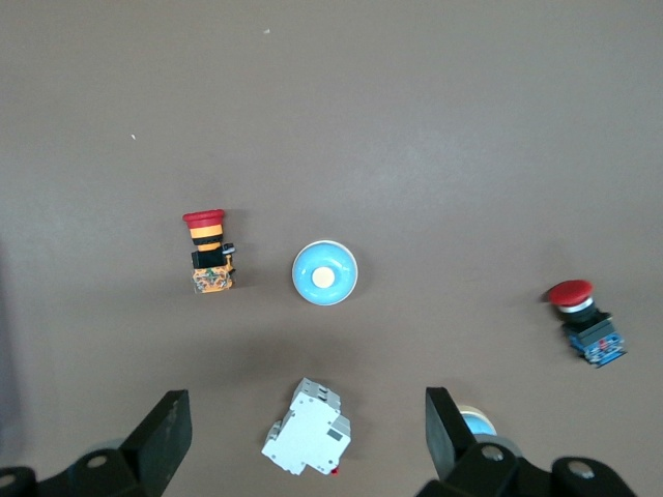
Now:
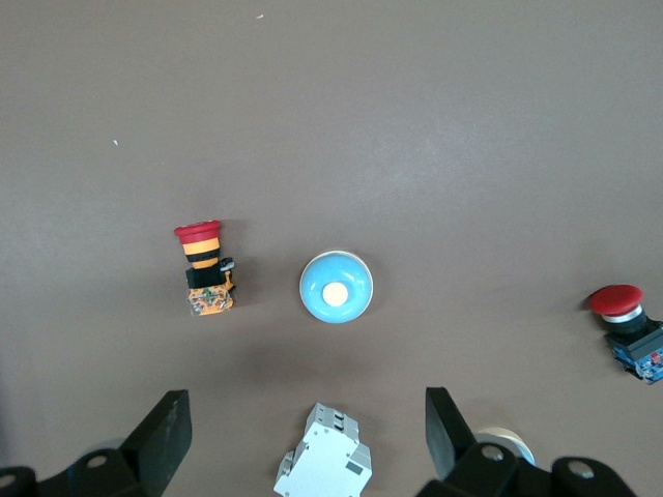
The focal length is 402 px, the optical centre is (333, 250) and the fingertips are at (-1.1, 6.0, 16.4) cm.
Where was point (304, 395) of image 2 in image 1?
[292, 370]
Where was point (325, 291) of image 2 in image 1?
[315, 275]
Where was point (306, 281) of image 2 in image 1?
[298, 266]
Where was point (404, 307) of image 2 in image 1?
[385, 293]
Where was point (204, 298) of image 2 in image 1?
[207, 278]
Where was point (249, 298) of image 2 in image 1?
[246, 280]
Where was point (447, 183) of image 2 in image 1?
[426, 185]
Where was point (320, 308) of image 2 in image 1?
[310, 290]
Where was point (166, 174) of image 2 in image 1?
[177, 166]
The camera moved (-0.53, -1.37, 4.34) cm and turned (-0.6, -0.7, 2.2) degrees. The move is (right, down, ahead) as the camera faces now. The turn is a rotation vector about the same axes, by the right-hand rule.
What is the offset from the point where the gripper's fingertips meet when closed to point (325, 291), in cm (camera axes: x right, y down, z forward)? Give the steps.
In image 1: (315, 275)
Lens distortion: small
With the camera's turn undone = (315, 275) rotated by (0.6, 0.7, -2.2) degrees = (321, 271)
Disparity in y = 271 - 291 = -20 px
Pixels from centre = 271 - 250 = 21 px
Depth = (focal length * move down - pixels from centre * move ahead) / disparity = (402 * (-1.37) - 21 * 4.34) / (-20) = (-550.74 - 91.14) / (-20) = -641.88 / (-20) = 32.1 cm
Right of the camera = (x - centre x) * depth / focal length = (325 - 333) * 32.1 / 402 = -0.6 cm
Down from the camera = (y - centre y) * depth / focal length = (291 - 250) * 32.1 / 402 = 3.3 cm
Offset = (right, down, depth) - fingertips = (-0.6, 3.3, 32.1) - (-1.1, 6.0, 16.4) = (0.5, -2.7, 15.7) cm
Is that point where the fingertips would close? no
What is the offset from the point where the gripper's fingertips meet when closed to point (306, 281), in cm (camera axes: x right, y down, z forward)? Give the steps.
In image 1: (298, 266)
Lens distortion: small
With the camera's turn undone = (298, 266) rotated by (0.6, 0.7, -2.2) degrees = (304, 263)
Disparity in y = 263 - 281 = -18 px
Pixels from centre = 263 - 250 = 13 px
Depth = (focal length * move down - pixels from centre * move ahead) / disparity = (402 * (-1.37) - 13 * 4.34) / (-18) = (-550.74 - 56.42) / (-18) = -607.16 / (-18) = 33.7 cm
Right of the camera = (x - centre x) * depth / focal length = (306 - 333) * 33.7 / 402 = -2.3 cm
Down from the camera = (y - centre y) * depth / focal length = (281 - 250) * 33.7 / 402 = 2.6 cm
Offset = (right, down, depth) - fingertips = (-2.3, 2.6, 33.7) - (-1.1, 6.0, 16.4) = (-1.2, -3.4, 17.3) cm
Is that point where the fingertips would close? no
